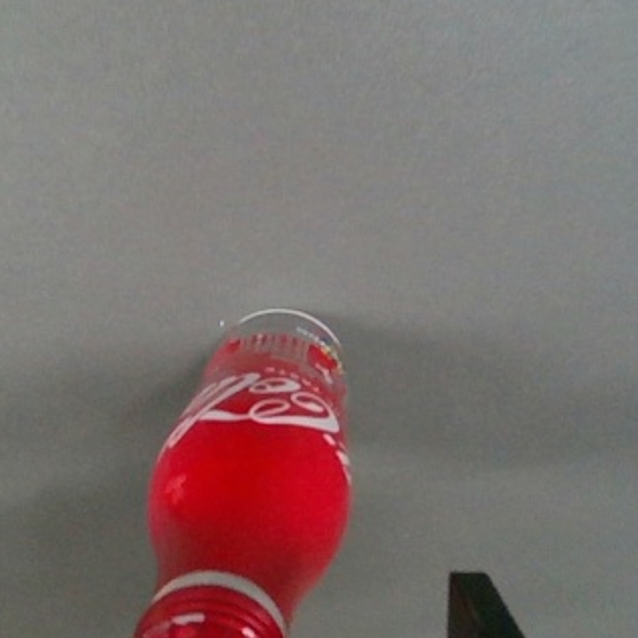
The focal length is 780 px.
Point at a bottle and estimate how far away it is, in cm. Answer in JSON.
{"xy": [247, 501], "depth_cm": 16.1}
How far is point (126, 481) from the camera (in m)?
0.315
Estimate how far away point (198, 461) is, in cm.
17.1
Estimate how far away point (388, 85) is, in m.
0.275
